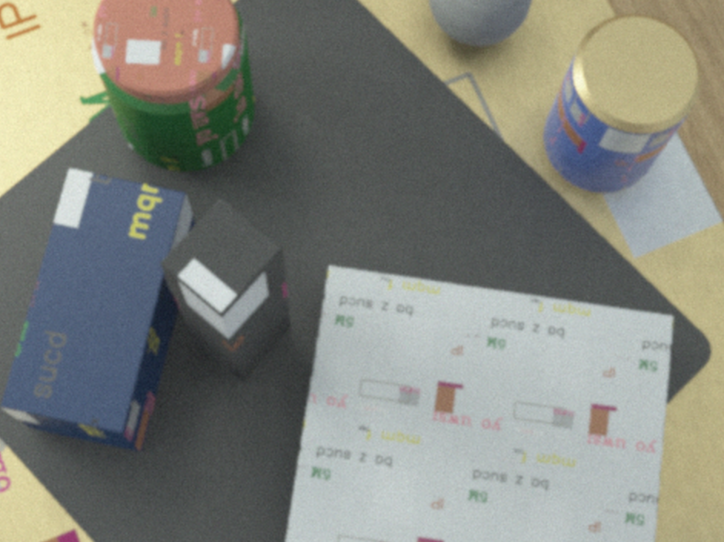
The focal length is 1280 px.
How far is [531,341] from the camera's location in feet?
2.413

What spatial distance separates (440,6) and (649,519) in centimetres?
33.8

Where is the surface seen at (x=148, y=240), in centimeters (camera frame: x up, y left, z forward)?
(1.7, 12.0, 72.1)

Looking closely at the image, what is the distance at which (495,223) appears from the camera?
31.94 inches

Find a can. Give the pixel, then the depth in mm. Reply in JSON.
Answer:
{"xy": [621, 102], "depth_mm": 720}

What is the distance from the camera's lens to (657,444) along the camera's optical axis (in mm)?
721

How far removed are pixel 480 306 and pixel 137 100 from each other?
227 mm

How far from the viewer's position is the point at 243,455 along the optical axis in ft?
2.514

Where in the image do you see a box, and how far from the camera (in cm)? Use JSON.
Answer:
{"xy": [100, 312], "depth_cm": 70.9}

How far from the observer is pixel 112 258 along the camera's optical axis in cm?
71.8

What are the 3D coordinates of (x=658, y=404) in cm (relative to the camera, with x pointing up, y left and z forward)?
(-7.6, -16.9, 72.8)

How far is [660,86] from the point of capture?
72.4 cm

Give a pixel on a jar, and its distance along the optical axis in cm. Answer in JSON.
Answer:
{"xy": [174, 66], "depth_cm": 70.6}

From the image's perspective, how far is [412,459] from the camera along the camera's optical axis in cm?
71.5

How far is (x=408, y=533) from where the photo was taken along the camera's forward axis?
0.704 meters
